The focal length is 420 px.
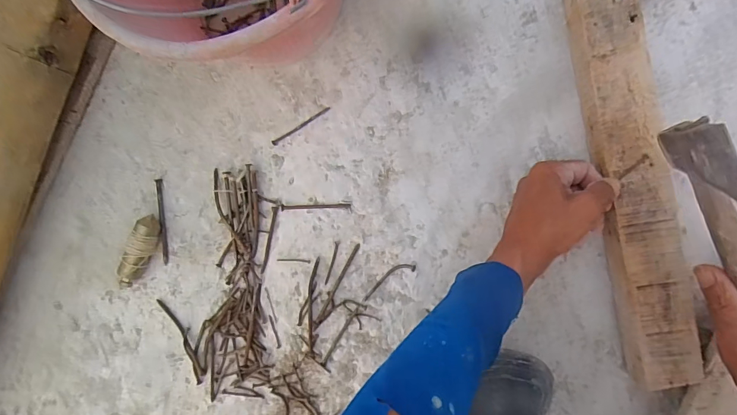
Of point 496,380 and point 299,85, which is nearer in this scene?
point 496,380

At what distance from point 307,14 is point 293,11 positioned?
1.3cm

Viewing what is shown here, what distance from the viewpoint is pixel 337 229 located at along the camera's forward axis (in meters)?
0.452

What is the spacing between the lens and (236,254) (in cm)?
45.9

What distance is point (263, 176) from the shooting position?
18.12 inches

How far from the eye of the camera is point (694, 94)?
1.386 ft

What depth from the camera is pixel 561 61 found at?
0.433 meters

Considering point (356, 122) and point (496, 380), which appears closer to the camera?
point (496, 380)

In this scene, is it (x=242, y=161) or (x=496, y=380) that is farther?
(x=242, y=161)

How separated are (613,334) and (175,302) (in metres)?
0.469

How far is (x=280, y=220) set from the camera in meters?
0.456

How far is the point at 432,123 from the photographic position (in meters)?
0.447

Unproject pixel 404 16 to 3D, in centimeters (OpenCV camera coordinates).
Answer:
(3.9, -20.5, 44.8)

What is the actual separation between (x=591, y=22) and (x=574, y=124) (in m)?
0.096

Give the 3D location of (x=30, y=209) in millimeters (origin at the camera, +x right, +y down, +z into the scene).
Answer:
(-369, 2, 454)

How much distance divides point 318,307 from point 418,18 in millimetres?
329

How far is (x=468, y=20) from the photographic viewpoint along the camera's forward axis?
446 millimetres

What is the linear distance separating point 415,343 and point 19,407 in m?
0.481

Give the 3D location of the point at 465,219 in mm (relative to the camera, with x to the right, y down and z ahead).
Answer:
(103, 12, 439)

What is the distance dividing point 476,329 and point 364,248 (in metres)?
0.171

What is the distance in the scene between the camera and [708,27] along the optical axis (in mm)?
425
